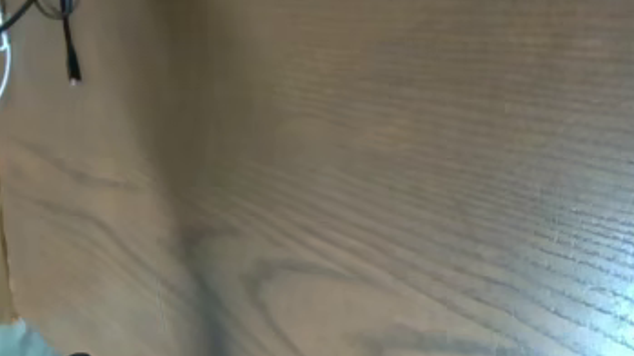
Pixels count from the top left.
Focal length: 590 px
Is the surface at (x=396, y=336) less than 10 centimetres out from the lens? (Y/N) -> N
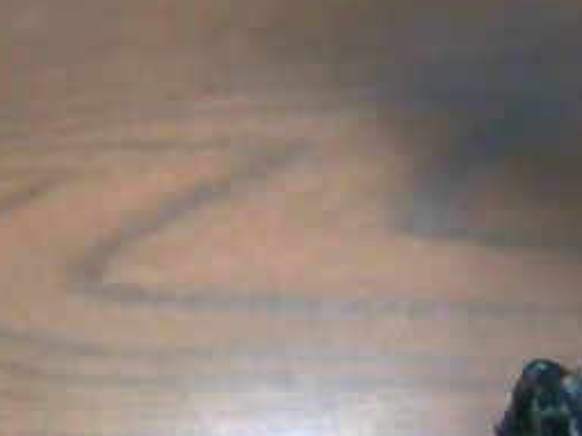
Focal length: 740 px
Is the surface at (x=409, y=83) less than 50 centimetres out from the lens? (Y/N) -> Y
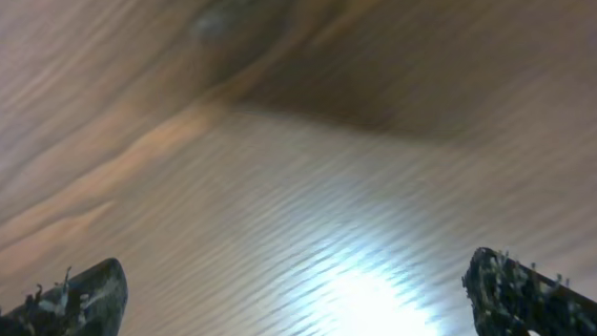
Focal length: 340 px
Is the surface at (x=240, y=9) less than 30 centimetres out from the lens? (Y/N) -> Y
